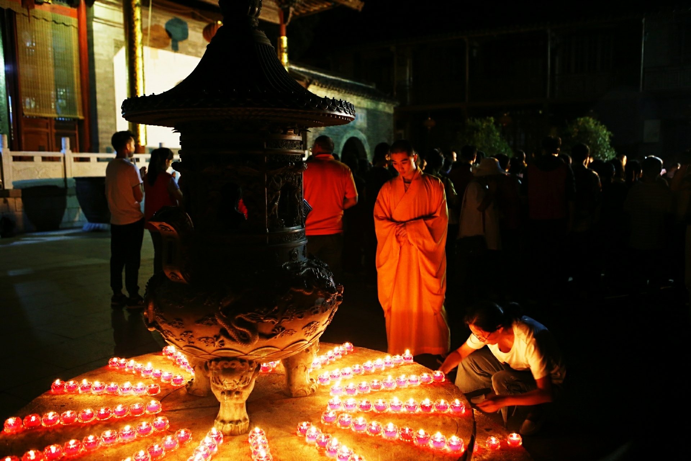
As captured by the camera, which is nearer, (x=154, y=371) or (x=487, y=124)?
(x=154, y=371)

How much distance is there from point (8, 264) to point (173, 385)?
5798 millimetres

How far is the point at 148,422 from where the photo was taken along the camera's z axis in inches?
109

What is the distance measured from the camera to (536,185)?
587 cm

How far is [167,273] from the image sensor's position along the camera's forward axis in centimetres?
272

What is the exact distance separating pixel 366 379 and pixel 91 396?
1554mm

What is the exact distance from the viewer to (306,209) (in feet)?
10.9

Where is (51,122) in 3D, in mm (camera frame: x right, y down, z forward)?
(-6694, -2444, 12797)

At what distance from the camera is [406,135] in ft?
73.5

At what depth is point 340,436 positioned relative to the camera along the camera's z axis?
2768 mm

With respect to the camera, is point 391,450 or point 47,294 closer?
point 391,450

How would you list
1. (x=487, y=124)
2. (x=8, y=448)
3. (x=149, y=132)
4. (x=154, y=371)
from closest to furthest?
1. (x=8, y=448)
2. (x=154, y=371)
3. (x=149, y=132)
4. (x=487, y=124)

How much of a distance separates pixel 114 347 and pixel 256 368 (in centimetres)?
233

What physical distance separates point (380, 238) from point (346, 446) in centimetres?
196

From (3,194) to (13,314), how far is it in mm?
6075

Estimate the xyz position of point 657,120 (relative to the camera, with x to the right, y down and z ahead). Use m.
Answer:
(9.89, -3.48, 17.84)

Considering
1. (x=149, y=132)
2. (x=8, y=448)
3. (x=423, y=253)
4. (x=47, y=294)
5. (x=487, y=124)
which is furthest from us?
(x=487, y=124)

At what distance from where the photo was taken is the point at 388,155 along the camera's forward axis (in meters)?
6.41

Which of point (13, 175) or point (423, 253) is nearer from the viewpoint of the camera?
point (423, 253)

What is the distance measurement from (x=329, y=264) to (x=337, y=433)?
2.47 meters

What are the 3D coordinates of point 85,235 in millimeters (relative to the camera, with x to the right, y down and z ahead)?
(-5039, 94, 10898)

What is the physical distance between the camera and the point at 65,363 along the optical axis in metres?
4.18

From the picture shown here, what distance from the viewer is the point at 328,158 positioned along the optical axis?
5.07m
